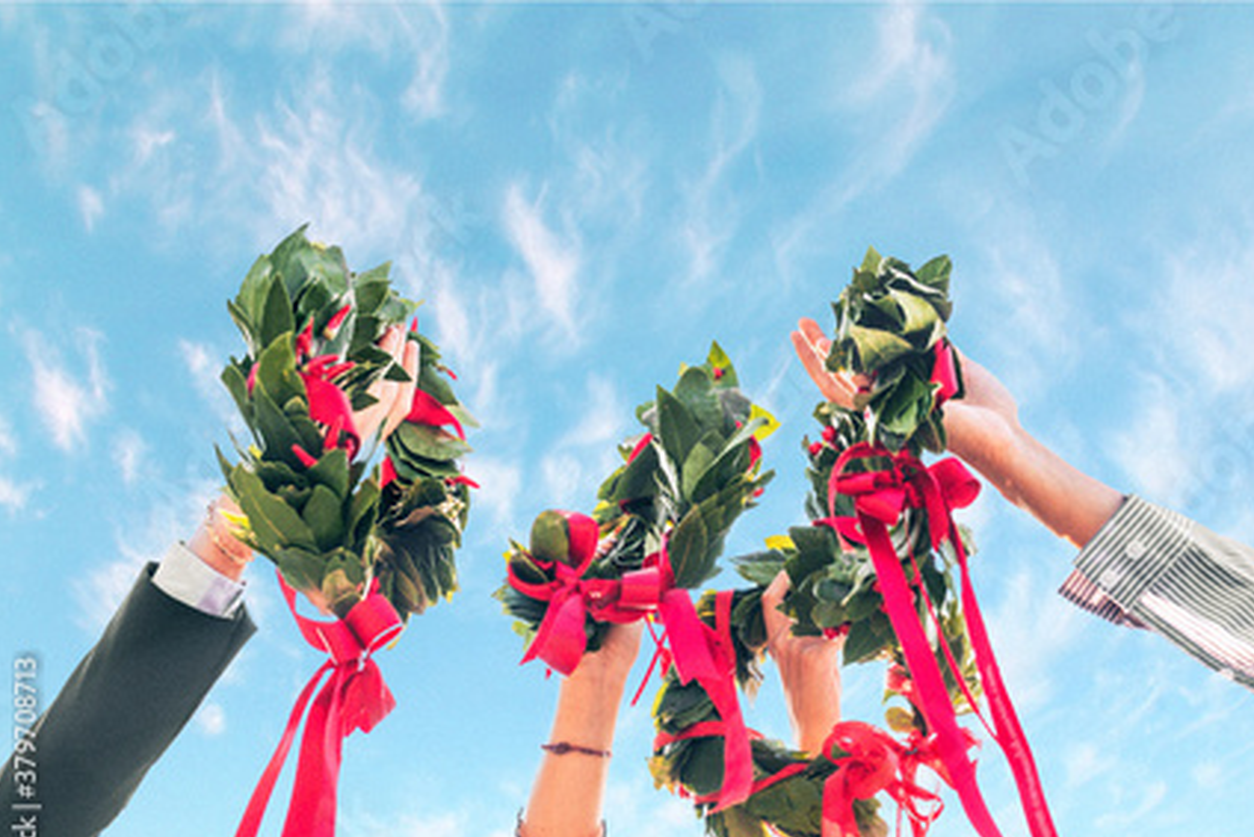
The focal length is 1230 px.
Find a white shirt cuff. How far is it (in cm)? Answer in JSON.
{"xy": [196, 584], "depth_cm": 97.1}
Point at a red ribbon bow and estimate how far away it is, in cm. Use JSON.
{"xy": [921, 658], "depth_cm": 101.3}
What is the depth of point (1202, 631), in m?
1.029
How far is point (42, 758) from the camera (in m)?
0.942
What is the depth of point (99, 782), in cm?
94.7
